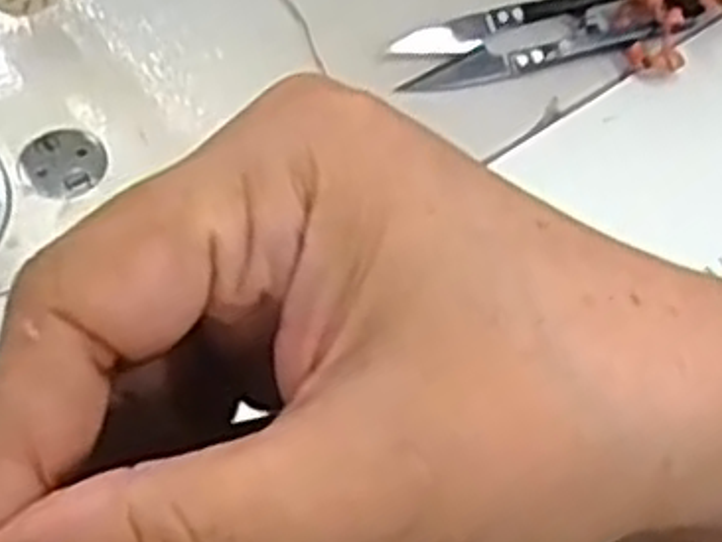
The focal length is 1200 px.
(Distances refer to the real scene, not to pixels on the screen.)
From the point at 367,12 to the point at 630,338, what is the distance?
0.237 m

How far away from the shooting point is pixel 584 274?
16.9 centimetres

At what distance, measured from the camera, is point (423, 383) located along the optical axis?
161mm

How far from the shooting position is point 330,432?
6.39 inches

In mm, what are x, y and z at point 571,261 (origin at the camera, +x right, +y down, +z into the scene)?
(30, -1, 170)

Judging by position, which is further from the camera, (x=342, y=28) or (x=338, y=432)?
(x=342, y=28)

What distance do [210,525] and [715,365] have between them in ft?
0.248

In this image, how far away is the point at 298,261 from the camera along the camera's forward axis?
0.538 feet

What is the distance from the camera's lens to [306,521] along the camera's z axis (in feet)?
0.527

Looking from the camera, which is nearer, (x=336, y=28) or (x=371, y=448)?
(x=371, y=448)

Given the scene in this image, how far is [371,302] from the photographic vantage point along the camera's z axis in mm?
163

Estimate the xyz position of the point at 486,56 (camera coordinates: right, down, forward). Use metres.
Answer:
(0.039, -0.066, 0.371)

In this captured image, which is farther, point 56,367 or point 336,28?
point 336,28

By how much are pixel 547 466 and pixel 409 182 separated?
4.3 centimetres

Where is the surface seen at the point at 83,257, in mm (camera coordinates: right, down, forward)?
(-37, -2, 162)

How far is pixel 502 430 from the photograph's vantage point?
0.161 metres

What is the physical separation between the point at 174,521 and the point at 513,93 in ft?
0.779

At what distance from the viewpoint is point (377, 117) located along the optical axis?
16.8 centimetres

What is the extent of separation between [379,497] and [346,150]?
4.7cm

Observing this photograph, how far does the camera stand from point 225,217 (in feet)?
0.532

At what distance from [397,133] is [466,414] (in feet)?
0.132
